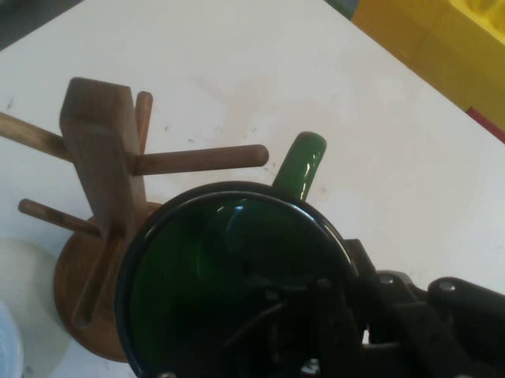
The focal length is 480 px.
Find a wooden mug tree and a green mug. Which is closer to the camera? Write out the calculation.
Wooden mug tree: at (104, 130), depth ≈ 17.9 cm
Green mug: at (226, 240), depth ≈ 20.8 cm
Depths: 17.9 < 20.8
Closer: wooden mug tree
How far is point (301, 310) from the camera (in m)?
0.135
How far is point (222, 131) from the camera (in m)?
0.515
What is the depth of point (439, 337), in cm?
10.1
